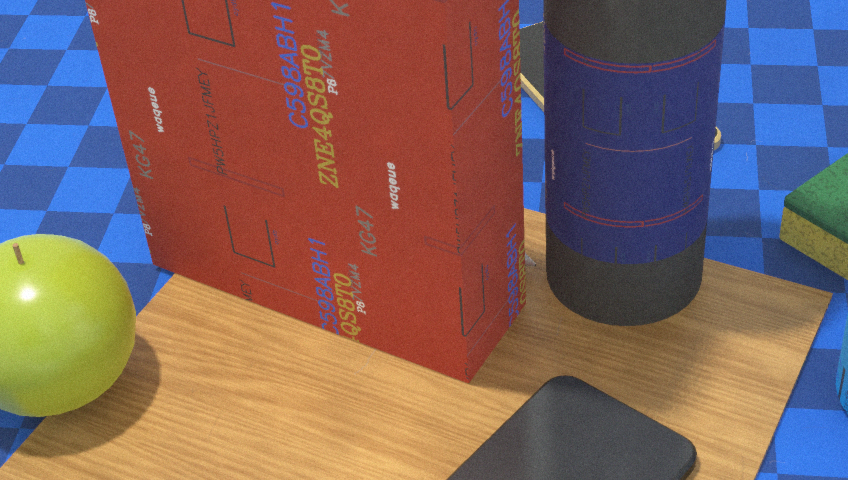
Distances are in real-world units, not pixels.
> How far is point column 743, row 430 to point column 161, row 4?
around 30.9 centimeters
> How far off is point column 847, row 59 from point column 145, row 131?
around 41.2 centimeters
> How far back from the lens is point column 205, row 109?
around 63.3 centimeters
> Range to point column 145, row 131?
around 66.6 centimeters
